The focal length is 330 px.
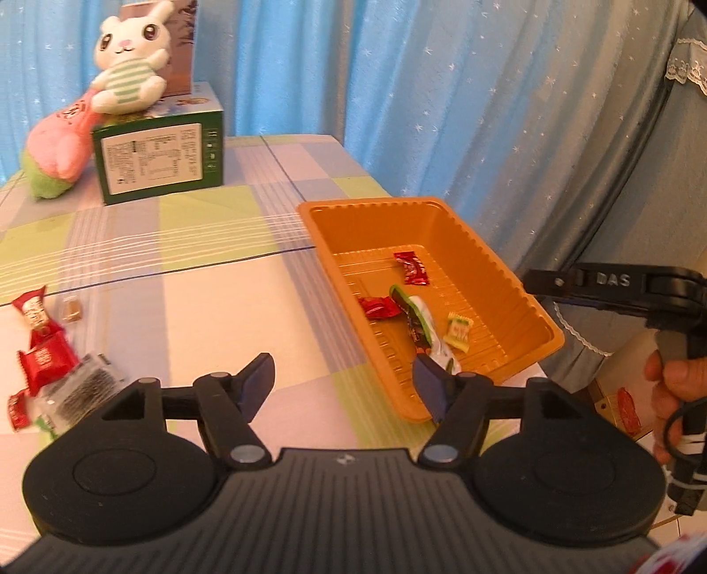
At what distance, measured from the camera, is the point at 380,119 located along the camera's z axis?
807 millimetres

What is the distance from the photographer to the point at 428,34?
61.3cm

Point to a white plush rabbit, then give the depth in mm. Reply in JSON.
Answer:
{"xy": [128, 71], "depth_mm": 320}

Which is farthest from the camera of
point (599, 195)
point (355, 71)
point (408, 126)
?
point (599, 195)

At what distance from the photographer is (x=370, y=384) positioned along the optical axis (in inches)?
11.77

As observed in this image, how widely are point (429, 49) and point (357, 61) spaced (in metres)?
0.182

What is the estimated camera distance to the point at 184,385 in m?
0.259

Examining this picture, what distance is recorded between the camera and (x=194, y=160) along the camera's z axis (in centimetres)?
43.6

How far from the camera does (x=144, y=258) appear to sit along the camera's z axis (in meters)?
0.349

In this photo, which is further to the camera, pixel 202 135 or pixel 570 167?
pixel 570 167

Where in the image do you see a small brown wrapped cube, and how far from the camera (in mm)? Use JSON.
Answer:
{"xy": [73, 311], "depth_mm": 265}

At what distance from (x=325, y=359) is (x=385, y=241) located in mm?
199

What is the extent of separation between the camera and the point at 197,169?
44.9 cm

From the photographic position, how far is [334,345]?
1.064 ft

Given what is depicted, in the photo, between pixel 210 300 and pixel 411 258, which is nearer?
pixel 210 300

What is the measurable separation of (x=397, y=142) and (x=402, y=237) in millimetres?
493

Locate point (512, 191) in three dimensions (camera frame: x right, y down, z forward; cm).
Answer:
(55.2, -29.0, 96.5)

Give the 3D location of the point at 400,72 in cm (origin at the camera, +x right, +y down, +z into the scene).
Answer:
(13.9, -52.1, 70.7)

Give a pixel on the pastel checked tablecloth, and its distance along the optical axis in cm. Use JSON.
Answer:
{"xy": [177, 283], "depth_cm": 33.7}

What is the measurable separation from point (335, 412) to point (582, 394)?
4.434 feet
